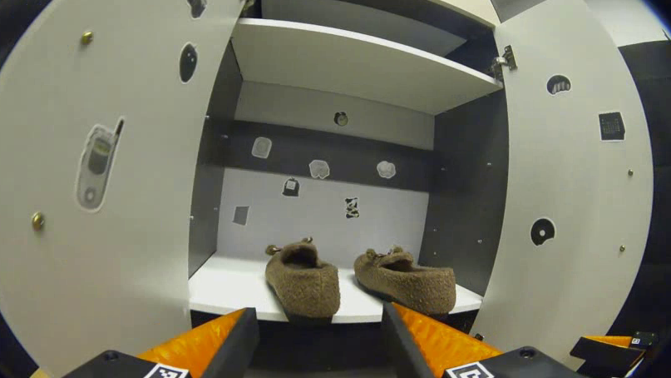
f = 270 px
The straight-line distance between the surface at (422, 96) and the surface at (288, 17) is 14.5 inches.
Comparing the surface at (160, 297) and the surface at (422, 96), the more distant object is the surface at (422, 96).
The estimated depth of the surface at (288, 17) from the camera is 18.8 inches.
